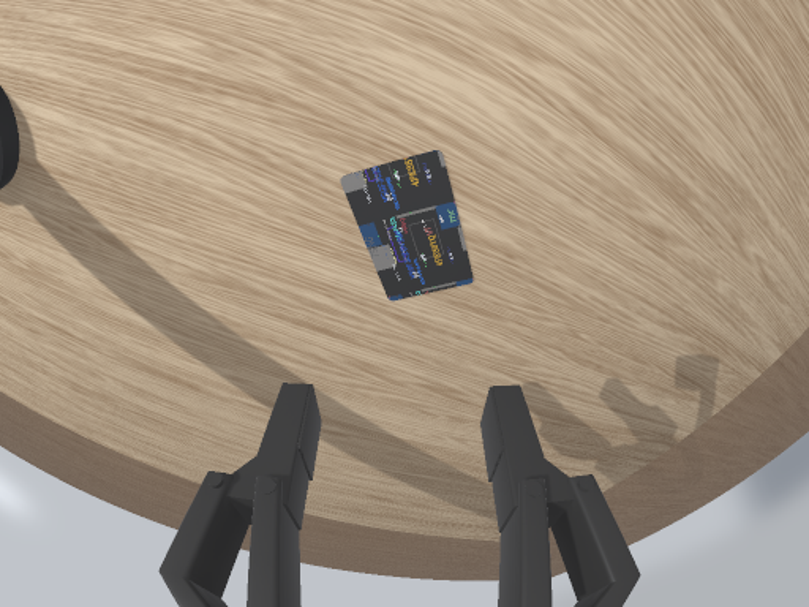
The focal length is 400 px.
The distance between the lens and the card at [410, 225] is 8.4 in.
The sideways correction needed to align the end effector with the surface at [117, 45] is 5.8 in to the left.
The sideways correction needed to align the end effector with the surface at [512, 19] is 2.0 in to the right.
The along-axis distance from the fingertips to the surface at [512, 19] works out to 4.3 in.
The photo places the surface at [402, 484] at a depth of 16.7 in.
